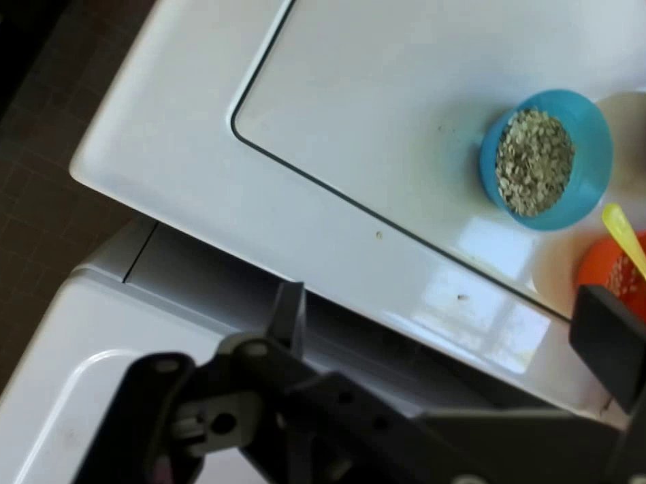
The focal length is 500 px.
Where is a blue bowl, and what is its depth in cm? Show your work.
Position in the image: (591, 156)
Opposite edges: (491, 201), (606, 123)
Span in pixels = sqrt((606 - 491)^2 + (201 - 123)^2) = 139 px
Physical span ≈ 12.6 cm
Distance = focal length * physical span / span in pixels = 500 * 12.6 / 139 = 45.3 cm
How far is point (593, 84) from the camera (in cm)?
48.2
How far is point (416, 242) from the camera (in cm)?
45.0
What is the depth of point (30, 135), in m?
1.130
